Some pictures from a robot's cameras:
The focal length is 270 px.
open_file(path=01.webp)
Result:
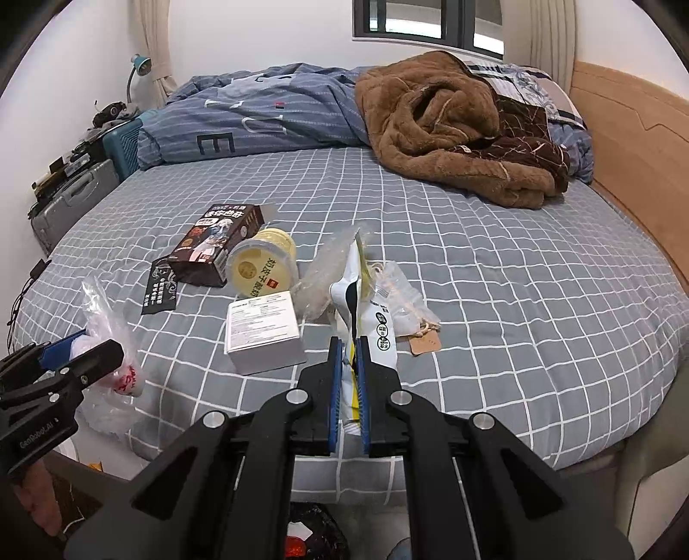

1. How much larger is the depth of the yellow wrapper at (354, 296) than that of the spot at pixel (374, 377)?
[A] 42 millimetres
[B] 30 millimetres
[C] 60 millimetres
A
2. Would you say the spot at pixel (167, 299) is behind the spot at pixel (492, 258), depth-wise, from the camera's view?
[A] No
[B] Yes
A
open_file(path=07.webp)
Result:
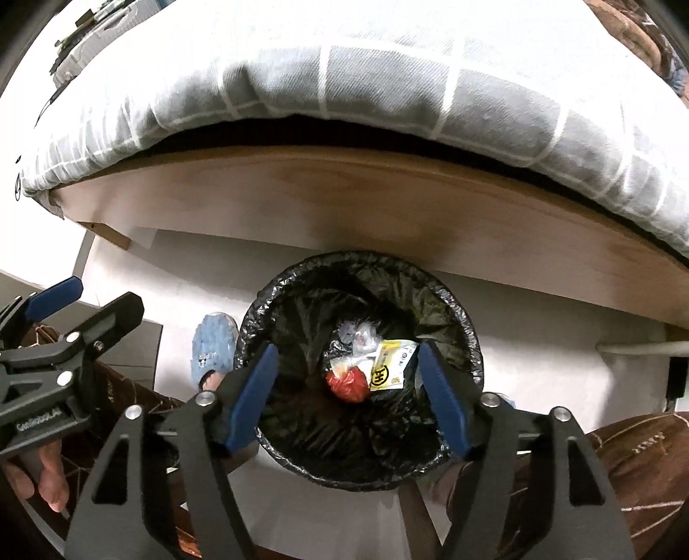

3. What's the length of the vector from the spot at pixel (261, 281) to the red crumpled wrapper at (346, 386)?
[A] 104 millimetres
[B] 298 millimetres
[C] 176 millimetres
B
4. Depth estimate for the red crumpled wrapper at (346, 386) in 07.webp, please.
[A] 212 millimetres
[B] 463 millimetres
B
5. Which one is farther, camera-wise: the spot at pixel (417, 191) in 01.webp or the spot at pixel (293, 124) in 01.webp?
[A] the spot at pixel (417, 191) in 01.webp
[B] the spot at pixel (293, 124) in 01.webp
B
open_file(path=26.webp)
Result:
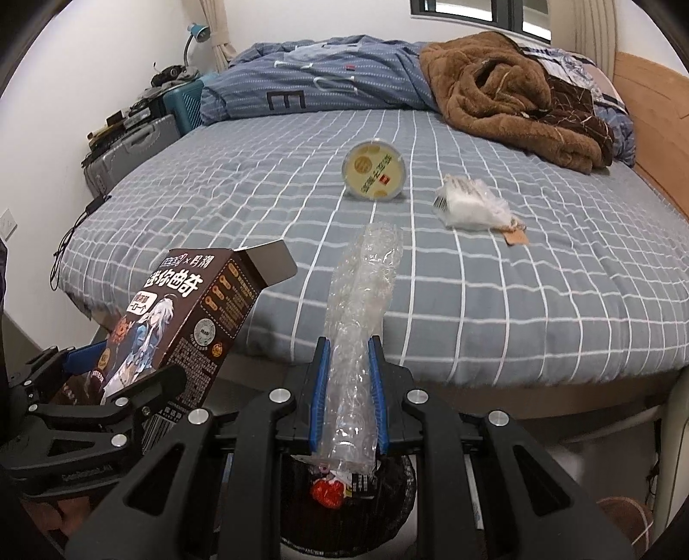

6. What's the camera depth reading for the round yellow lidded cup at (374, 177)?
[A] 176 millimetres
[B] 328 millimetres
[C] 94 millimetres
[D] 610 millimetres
B
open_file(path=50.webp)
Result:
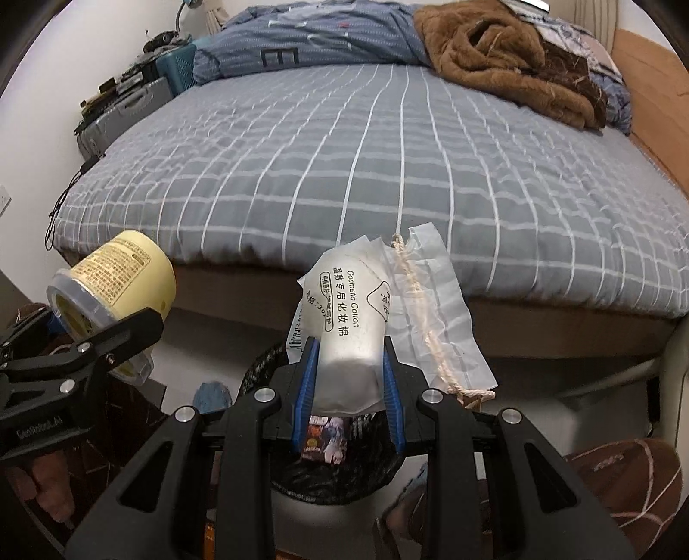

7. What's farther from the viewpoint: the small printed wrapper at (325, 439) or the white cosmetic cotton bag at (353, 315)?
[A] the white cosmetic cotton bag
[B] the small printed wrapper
B
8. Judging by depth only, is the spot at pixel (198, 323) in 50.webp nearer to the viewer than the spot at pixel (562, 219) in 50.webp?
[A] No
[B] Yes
A
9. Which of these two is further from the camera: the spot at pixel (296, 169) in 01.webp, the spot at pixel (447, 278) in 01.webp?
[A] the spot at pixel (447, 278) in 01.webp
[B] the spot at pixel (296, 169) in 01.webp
B
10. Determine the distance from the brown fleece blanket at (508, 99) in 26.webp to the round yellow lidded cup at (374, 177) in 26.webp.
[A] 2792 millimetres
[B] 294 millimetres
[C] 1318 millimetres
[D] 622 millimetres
D
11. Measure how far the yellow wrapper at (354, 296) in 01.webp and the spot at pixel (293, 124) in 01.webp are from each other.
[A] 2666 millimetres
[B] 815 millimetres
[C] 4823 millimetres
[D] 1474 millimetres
B
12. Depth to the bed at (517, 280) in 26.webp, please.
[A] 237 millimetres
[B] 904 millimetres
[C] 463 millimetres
A
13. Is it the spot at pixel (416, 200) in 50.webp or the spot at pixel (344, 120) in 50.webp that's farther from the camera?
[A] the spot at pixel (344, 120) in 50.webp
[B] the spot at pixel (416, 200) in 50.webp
A
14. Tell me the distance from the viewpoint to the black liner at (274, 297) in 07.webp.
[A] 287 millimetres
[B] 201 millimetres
A
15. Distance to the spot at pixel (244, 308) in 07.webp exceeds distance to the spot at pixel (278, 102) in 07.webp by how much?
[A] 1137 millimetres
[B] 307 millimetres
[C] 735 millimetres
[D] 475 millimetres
D
